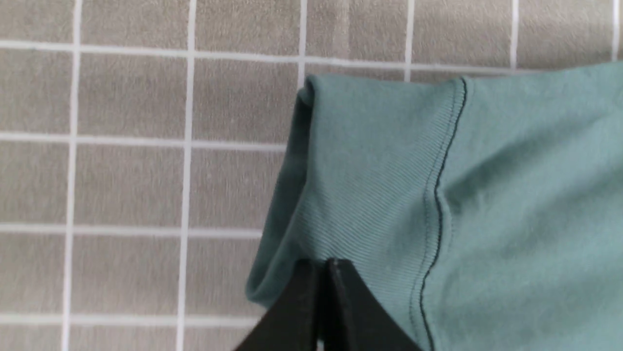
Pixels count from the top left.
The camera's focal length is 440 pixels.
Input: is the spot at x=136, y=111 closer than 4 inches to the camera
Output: No
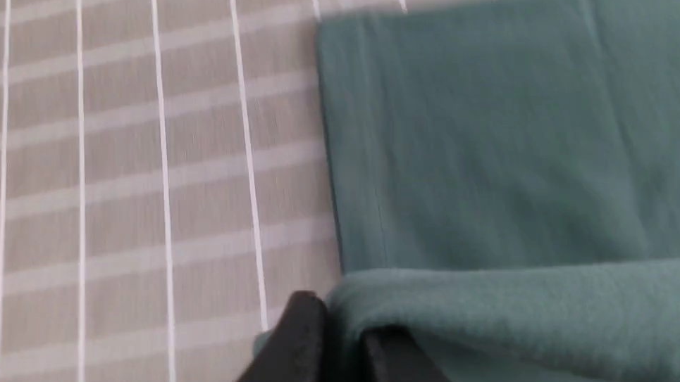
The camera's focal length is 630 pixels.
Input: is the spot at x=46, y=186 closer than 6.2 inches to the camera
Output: No
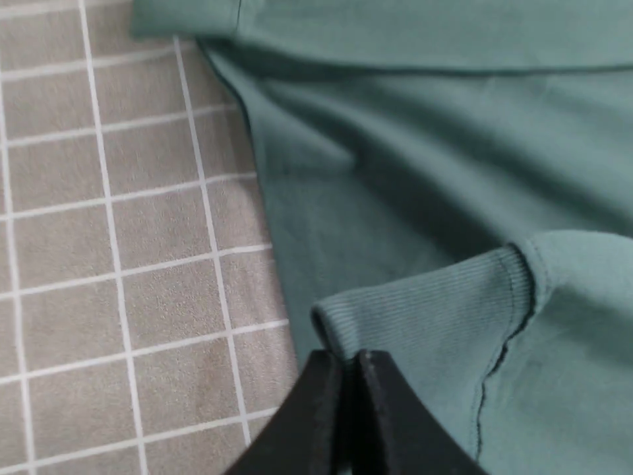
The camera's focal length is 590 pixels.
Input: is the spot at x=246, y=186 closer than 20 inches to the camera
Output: Yes
